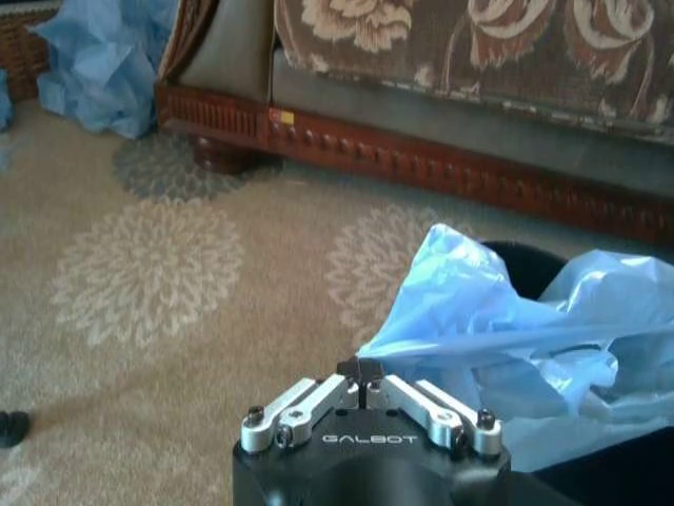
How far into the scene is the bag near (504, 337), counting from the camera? Around 21 cm
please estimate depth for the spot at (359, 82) Around 71 cm
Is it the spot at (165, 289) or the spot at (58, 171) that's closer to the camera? The spot at (165, 289)
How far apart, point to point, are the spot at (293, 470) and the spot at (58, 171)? Around 94 cm
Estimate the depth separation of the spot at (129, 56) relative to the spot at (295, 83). Around 11 cm
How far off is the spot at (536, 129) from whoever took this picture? Around 70 cm
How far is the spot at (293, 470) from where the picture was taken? Around 12 cm
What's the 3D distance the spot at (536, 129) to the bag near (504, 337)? Around 62 cm
